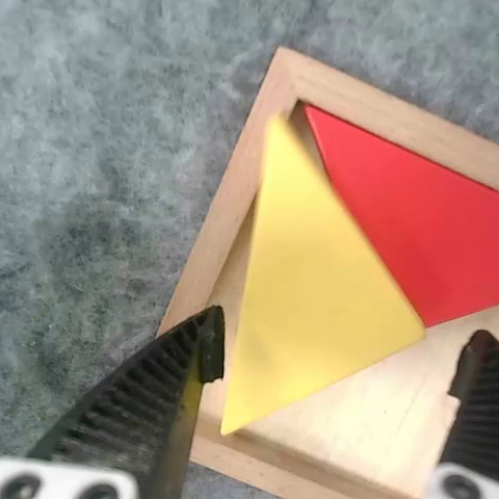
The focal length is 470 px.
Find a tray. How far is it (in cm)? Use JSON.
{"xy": [235, 199], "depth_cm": 13.3}
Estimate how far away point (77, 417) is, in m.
0.086
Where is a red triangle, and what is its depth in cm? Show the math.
Location: (442, 230)
Endpoints: (401, 287), (454, 172)
Size in the image = √((454 − 401)² + (287 − 172)²) = 127 px
True size ≈ 3.4 cm
Distance = focal length × true size ÷ size in the image = 470 × 3.4 ÷ 127 = 12.6 cm
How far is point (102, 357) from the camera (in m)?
0.158
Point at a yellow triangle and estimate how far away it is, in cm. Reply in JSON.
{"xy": [317, 292], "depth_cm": 13.3}
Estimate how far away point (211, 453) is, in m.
0.154
